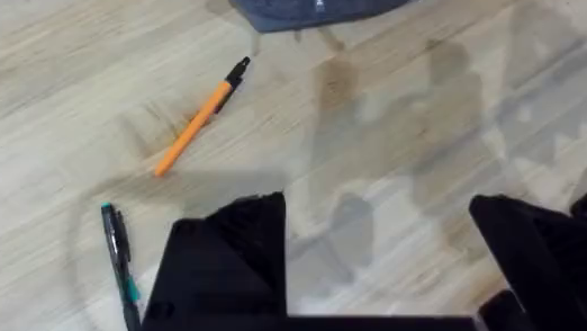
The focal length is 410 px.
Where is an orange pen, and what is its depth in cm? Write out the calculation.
Location: (200, 118)
Opposite edges: (155, 173), (250, 61)
Size in the image = sqrt((250 - 155)^2 + (173 - 61)^2) = 147 px
True size ≈ 14.4 cm
Depth = focal length * true size / size in the image = 410 * 14.4 / 147 = 40.2 cm
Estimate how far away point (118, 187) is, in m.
0.38
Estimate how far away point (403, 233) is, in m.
0.44
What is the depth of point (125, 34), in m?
0.39
